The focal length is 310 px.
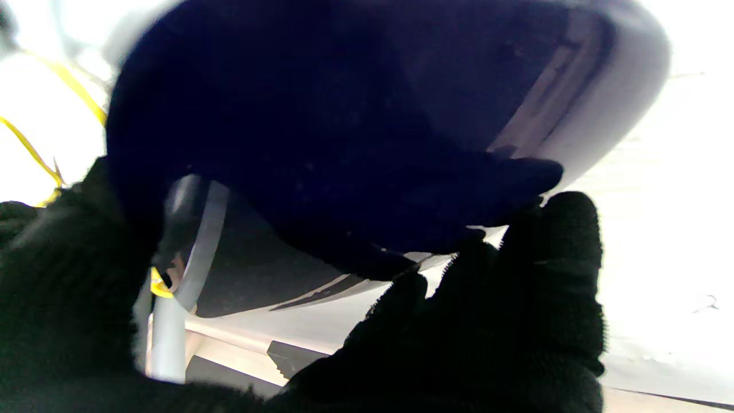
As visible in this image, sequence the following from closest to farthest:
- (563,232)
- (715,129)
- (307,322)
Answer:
1. (563,232)
2. (715,129)
3. (307,322)

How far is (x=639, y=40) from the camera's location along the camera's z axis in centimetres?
8.3

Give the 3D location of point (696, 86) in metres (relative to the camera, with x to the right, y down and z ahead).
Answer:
(0.103, -0.038, 0.095)

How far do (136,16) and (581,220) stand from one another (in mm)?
174

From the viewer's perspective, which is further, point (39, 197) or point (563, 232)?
point (39, 197)

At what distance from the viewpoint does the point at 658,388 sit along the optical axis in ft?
0.969

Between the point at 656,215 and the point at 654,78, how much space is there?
0.244ft

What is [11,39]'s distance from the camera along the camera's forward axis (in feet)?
0.487

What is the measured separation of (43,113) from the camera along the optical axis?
0.189 m

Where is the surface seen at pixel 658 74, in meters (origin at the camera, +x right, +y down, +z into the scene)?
(0.088, -0.040, 0.093)

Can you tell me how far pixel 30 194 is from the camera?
11.66 inches

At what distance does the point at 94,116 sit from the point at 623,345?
0.397m

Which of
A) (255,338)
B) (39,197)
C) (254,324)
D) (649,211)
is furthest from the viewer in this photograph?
(255,338)

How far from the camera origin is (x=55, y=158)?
0.229 meters

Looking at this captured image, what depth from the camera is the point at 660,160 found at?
11.7 centimetres

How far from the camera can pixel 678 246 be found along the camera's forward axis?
148 mm

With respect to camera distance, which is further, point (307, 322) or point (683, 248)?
point (307, 322)

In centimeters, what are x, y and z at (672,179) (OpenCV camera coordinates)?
(12.1, -1.1, 12.2)

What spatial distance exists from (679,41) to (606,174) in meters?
0.054

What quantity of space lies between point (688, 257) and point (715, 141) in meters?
0.076

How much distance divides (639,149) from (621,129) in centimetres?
1.8

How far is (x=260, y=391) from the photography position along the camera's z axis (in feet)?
1.678

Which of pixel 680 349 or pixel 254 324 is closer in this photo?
pixel 680 349
